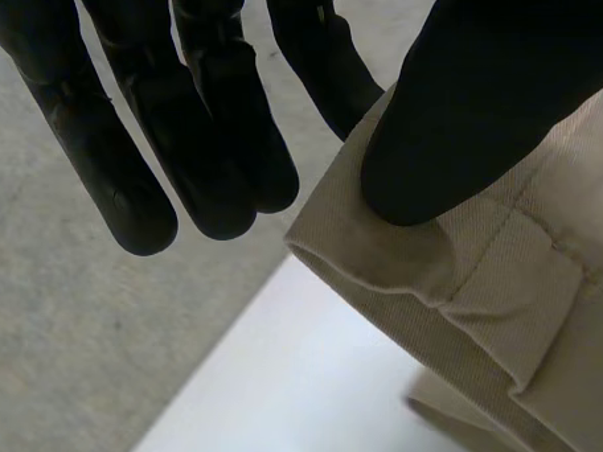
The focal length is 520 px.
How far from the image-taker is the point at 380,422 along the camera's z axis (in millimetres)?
281

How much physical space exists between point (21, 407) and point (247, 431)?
0.897ft

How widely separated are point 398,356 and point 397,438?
5.8cm

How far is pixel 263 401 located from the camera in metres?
0.396

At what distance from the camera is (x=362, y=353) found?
0.340 metres

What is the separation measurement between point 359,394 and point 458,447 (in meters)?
0.088

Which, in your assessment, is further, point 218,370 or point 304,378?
point 218,370

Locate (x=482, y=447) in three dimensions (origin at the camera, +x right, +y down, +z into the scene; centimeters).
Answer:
(7.8, 9.6, 22.3)

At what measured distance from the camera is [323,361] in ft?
1.218

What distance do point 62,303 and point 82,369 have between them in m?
0.073

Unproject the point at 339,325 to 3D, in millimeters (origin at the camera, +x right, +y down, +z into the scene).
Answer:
(28, 76, 394)

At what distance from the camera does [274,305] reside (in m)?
0.530

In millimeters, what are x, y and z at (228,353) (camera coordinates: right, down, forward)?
(-76, 132, 531)

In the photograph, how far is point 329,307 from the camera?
42.8 centimetres

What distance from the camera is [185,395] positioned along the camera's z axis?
542 millimetres

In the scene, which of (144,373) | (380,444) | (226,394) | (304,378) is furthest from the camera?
(144,373)

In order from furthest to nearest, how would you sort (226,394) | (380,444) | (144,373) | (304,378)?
(144,373) > (226,394) > (304,378) > (380,444)

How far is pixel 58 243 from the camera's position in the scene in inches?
20.39

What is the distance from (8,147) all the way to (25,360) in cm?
21.3

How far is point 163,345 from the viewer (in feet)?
1.832

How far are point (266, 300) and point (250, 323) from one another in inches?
1.18

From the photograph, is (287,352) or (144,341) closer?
(287,352)

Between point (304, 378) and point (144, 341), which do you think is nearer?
point (304, 378)
